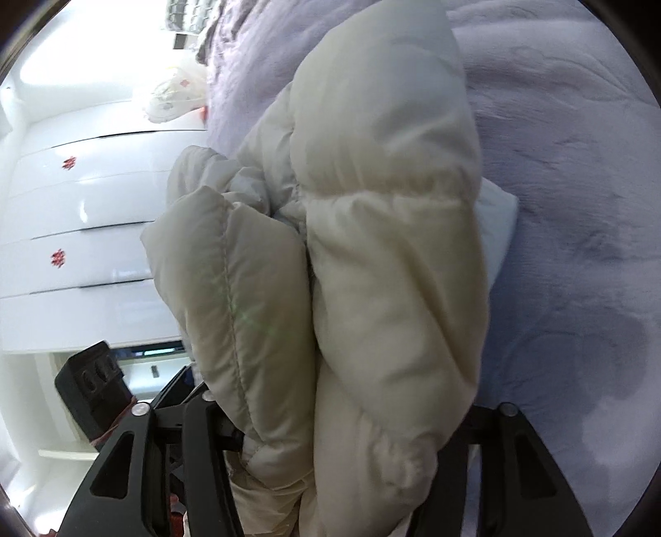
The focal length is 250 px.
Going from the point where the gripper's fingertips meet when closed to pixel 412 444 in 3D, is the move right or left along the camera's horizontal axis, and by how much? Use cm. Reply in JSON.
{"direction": "right", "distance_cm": 2.1}

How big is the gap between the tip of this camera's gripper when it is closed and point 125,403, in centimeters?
21.3

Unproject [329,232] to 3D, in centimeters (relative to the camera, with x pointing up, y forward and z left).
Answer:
(1.3, 6.6, -0.1)

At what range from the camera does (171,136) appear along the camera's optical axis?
1407mm

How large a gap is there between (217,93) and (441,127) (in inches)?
42.18

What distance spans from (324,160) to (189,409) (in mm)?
92

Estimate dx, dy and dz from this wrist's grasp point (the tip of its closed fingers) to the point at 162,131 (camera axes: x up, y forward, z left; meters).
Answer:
(1.167, 1.235, 1.219)

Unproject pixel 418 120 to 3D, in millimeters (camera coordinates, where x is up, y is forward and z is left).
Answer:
(38, 48, -22)

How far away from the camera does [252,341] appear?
0.236 feet

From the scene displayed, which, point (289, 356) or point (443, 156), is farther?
point (289, 356)

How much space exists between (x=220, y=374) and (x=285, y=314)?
28 mm

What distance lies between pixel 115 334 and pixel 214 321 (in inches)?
69.12

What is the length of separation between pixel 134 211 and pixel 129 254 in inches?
11.45

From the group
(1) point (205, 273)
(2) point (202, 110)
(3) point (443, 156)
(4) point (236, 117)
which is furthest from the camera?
(2) point (202, 110)

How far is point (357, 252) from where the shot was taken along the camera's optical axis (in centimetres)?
6.1

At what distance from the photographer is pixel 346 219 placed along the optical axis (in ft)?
0.203

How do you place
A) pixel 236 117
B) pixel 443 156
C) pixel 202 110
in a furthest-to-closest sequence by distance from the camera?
pixel 202 110 → pixel 236 117 → pixel 443 156

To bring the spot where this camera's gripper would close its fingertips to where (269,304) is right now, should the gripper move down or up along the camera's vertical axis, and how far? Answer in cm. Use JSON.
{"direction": "up", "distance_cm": 3.0}

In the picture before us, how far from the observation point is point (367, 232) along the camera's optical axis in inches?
2.31

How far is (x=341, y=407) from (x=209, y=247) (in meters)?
0.062

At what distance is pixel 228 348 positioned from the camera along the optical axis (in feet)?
0.230

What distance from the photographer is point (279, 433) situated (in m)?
0.073

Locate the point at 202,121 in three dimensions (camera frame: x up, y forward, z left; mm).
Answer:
(1266, 1525, 962)

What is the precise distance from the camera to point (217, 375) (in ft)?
0.228

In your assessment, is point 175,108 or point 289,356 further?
point 175,108

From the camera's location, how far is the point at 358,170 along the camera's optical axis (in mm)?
59

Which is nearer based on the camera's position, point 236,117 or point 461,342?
point 461,342
